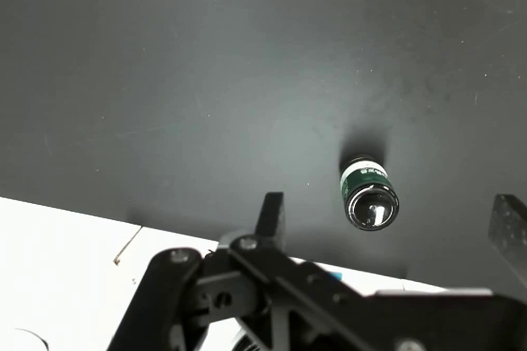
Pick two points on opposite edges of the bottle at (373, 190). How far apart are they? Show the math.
Physical size ~ 5.7 cm
Endpoints: (344, 203), (390, 183)
Apparent size = sqrt((390 - 344)**2 + (203 - 183)**2) = 50 px
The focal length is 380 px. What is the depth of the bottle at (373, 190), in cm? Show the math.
Distance from the camera = focal length * physical size / apparent size = 380 * 5.7 / 50 = 43.3 cm
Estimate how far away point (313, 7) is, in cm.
47.2
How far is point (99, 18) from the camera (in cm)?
46.8
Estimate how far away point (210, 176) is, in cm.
55.0
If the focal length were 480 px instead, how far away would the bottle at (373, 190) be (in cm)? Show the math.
Distance from the camera = focal length * physical size / apparent size = 480 * 5.7 / 50 = 54.7 cm
